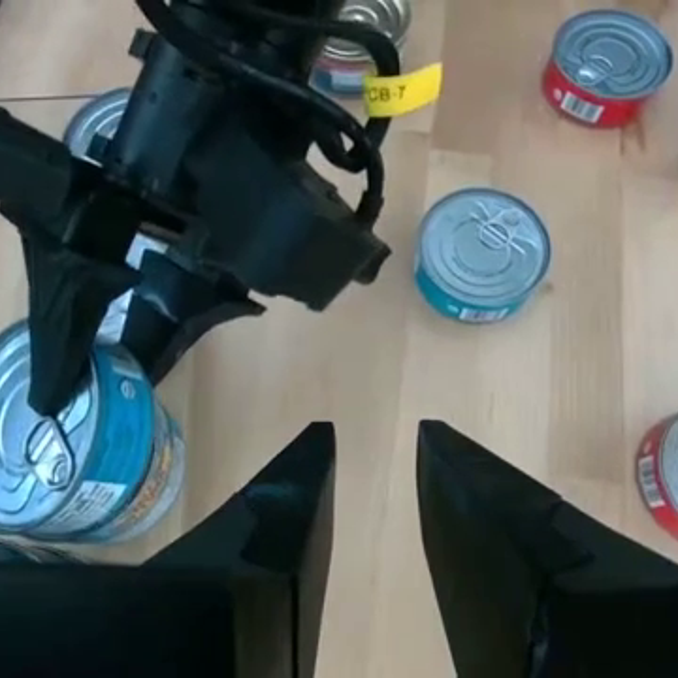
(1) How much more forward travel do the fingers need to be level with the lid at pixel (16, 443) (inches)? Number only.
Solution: 4.3
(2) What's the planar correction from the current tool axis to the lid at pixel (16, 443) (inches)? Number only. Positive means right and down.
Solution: (-4.9, 2.4)
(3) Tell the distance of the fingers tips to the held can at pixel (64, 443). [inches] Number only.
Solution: 6.3
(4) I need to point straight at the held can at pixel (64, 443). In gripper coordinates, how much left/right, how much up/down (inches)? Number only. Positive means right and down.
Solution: (-4.1, 2.3)
